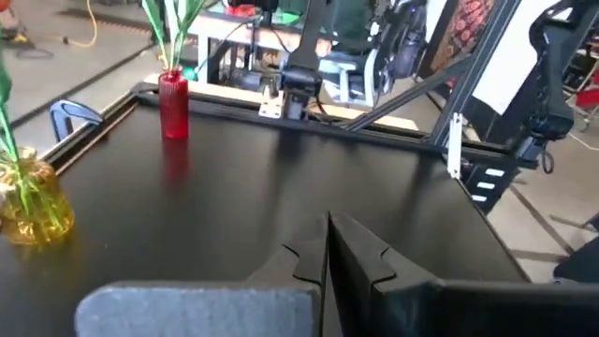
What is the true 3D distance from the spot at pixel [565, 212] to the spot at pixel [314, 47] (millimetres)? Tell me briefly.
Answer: Roughly 2590 mm.
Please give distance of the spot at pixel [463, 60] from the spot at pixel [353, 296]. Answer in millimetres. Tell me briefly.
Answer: About 701 mm, straight-line.
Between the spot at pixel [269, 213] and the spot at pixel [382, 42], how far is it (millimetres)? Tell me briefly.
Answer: Somewhere around 1625 mm.
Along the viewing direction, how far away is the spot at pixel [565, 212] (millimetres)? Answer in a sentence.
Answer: It's 2250 mm away.
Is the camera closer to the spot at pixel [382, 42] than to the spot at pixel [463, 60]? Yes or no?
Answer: no
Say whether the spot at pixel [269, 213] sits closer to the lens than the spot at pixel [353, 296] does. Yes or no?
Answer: no
